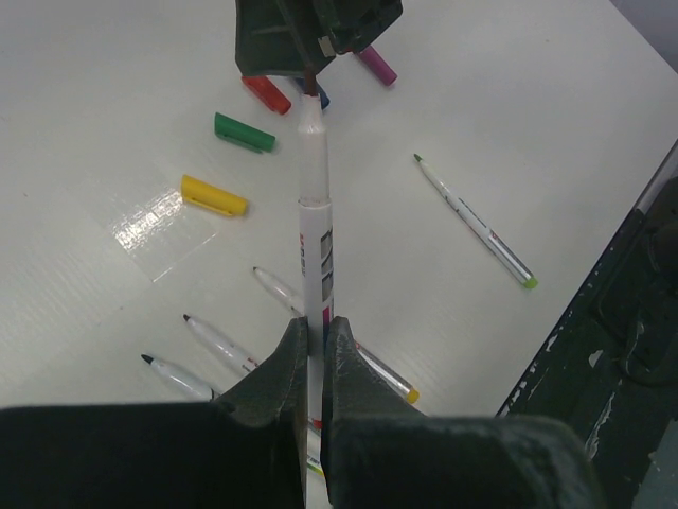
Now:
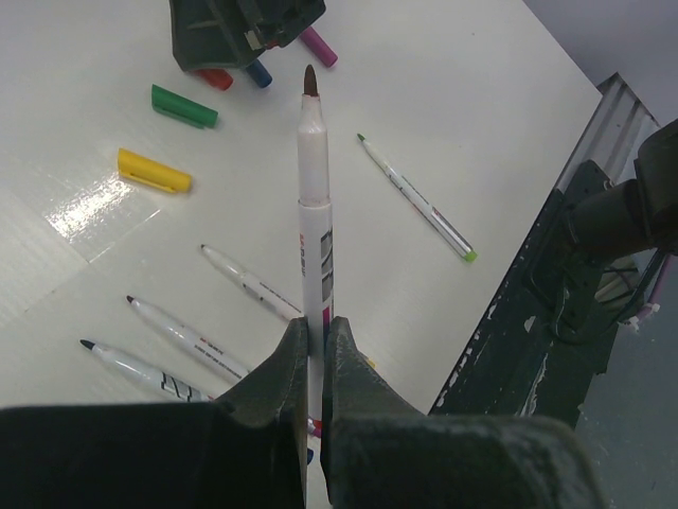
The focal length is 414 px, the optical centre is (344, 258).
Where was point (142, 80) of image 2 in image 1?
[207, 109]
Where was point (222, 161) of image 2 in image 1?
[278, 185]
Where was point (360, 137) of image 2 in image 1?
[417, 157]
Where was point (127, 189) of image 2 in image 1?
[189, 213]
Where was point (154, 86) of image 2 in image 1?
[217, 114]
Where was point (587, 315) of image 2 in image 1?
[666, 353]
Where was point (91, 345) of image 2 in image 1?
[150, 359]
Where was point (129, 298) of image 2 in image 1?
[186, 317]
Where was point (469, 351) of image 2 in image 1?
[523, 384]
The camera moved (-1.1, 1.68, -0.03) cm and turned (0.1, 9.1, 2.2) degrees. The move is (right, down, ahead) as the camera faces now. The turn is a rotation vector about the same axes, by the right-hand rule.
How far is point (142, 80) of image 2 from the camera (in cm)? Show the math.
Match in image 1: (207, 109)
Lens distortion: small
With the camera's turn undone = (207, 109) rotated by (-0.1, -9.1, -2.2) degrees = (123, 106)
Disparity in y = 106 - 80 = 26 px
Pixels from centre = 106 - 258 = -152 px
Depth = (focal length * move down - pixels from centre * move ahead) / disparity = (414 * 1.68 - (-152) * (-0.03)) / 26 = (695.52 - 4.56) / 26 = 690.96 / 26 = 26.6 cm
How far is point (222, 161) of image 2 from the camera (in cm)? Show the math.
Match in image 1: (278, 185)
Lens distortion: small
With the camera's turn undone = (278, 185) rotated by (-0.1, -9.1, -2.2) degrees = (205, 187)
Disparity in y = 187 - 161 = 26 px
Pixels from centre = 187 - 258 = -71 px
Depth = (focal length * move down - pixels from centre * move ahead) / disparity = (414 * 1.68 - (-71) * (-0.03)) / 26 = (695.52 - 2.13) / 26 = 693.39 / 26 = 26.7 cm
